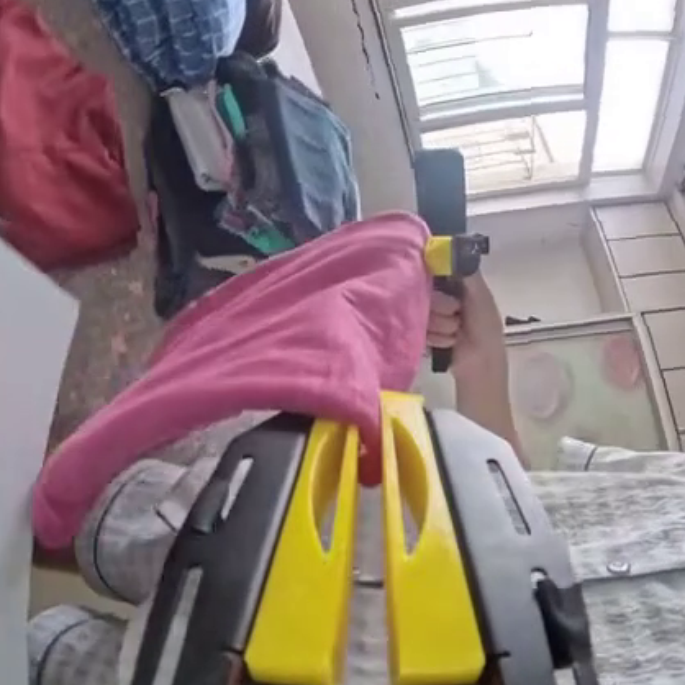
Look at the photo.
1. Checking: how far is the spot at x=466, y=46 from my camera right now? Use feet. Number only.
9.9
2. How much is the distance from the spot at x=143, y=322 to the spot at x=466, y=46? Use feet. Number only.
10.8
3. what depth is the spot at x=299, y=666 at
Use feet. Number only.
0.2
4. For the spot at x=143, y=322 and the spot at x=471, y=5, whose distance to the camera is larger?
spot at x=471, y=5
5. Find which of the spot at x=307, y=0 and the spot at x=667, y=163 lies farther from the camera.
spot at x=667, y=163
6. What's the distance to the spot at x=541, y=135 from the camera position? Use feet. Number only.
11.8
